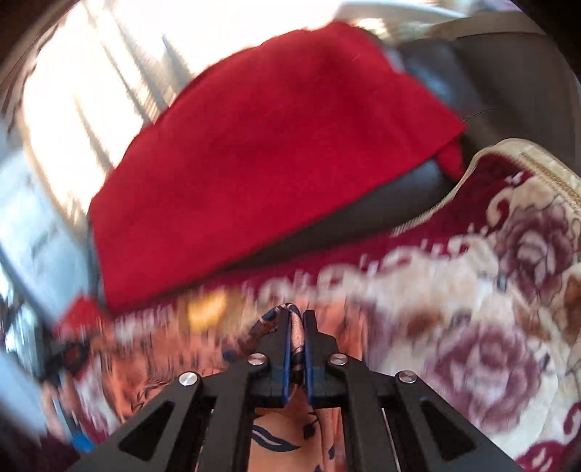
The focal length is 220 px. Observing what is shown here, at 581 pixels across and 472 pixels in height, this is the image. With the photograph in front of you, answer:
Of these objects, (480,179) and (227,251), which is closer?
(480,179)

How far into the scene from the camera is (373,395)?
0.189ft

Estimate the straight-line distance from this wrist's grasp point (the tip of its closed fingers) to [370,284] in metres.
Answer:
0.188

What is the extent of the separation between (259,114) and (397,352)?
1.595ft

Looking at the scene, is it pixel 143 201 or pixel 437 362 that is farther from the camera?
pixel 143 201

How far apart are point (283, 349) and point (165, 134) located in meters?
0.660

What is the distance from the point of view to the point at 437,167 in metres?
0.335

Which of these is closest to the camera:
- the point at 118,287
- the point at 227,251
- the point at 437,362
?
the point at 437,362

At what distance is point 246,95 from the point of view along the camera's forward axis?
0.404 meters

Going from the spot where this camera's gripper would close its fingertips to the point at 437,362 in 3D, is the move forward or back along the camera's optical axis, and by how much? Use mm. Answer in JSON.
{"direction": "forward", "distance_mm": 36}

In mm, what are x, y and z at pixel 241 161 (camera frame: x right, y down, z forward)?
(-114, -198, 437)

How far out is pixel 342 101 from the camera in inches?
14.12

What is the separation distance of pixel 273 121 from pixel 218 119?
14.2 cm

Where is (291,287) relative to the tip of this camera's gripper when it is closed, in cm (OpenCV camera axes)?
(-0.7, 1.7, 23.2)

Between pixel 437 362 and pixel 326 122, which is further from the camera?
pixel 326 122

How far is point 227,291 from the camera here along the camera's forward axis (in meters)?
0.413

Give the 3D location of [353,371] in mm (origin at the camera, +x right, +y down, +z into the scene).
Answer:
(21, 42, 70)

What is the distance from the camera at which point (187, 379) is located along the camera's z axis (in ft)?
0.208

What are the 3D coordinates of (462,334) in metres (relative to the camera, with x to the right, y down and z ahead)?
(0.175, 0.084, 0.174)

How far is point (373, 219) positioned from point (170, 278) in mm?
509

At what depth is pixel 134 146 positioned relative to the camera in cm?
54.2

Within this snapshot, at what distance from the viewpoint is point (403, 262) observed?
29.3 centimetres

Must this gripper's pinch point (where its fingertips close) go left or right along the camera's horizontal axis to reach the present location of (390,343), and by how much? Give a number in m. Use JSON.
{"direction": "right", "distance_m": 0.099}

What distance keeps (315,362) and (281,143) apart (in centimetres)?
42.4

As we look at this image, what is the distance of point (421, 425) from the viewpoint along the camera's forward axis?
0.043 meters

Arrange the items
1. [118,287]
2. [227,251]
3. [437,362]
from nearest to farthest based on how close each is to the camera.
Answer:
1. [437,362]
2. [227,251]
3. [118,287]

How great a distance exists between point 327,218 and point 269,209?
0.377 ft
